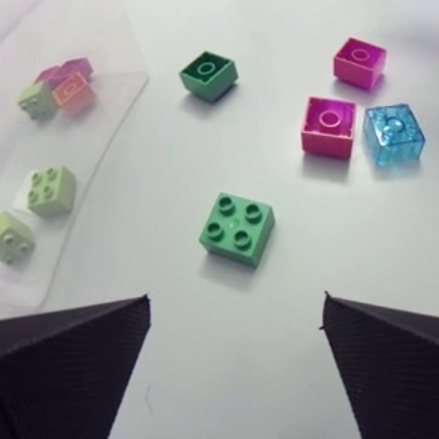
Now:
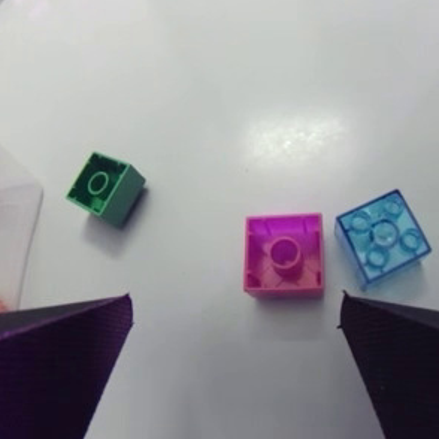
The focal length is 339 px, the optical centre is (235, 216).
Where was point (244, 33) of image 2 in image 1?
[321, 10]
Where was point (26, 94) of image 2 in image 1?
[137, 18]
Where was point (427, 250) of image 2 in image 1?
[422, 139]
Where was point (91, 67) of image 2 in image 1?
[200, 9]
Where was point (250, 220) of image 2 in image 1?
[311, 98]
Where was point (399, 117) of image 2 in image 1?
[418, 76]
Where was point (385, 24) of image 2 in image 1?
[423, 24]
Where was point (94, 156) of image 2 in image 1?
[205, 53]
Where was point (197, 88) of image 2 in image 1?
[283, 35]
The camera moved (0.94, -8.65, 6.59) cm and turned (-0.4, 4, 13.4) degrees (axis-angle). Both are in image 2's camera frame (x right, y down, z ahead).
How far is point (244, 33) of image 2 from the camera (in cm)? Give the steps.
Same point in image 1: (321, 10)
Lens distortion: too large to triangulate
Estimated depth ≈ 22.0 cm
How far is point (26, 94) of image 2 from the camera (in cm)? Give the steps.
Same point in image 1: (137, 18)
Lens distortion: too large to triangulate
Estimated depth ≈ 26.9 cm
